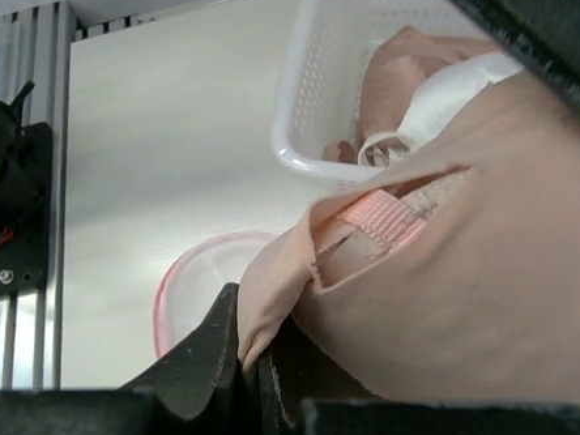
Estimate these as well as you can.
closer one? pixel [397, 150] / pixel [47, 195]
pixel [397, 150]
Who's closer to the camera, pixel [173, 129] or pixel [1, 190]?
pixel [1, 190]
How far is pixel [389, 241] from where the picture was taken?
11.4 centimeters
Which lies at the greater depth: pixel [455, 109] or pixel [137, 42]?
pixel [137, 42]
